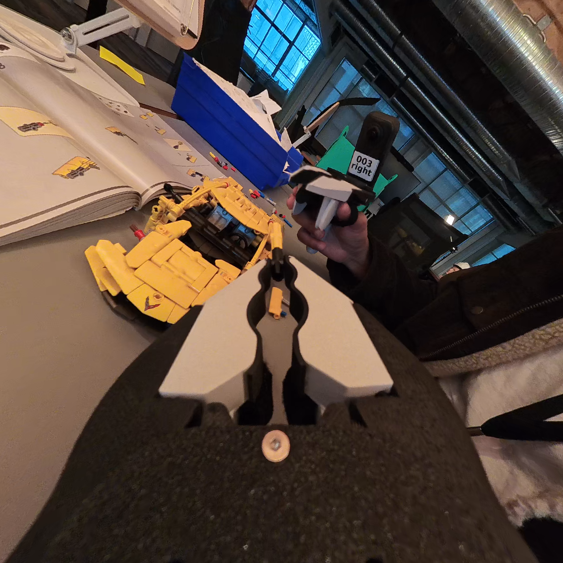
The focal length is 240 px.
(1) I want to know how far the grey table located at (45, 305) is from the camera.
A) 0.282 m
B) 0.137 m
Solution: B
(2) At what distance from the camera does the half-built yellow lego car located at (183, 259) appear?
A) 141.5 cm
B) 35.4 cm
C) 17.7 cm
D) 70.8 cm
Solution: C
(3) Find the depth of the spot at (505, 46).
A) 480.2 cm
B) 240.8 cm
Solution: B
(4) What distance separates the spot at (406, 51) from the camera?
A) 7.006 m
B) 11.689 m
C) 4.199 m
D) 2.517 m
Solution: C
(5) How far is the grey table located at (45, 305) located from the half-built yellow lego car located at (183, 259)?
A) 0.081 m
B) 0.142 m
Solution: A
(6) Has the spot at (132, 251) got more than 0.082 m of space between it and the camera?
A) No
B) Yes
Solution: B
